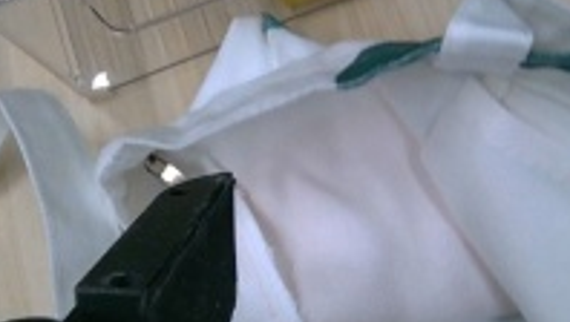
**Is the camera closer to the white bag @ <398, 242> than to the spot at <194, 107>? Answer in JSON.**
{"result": true}

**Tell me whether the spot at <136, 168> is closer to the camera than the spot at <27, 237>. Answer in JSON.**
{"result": true}

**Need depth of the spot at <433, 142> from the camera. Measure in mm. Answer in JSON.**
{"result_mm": 218}

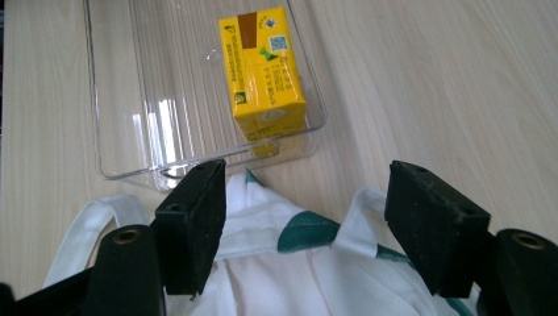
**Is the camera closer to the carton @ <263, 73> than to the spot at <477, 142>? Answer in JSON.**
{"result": true}

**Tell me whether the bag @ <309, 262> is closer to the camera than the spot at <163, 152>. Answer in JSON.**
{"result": true}

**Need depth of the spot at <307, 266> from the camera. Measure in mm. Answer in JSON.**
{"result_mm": 224}

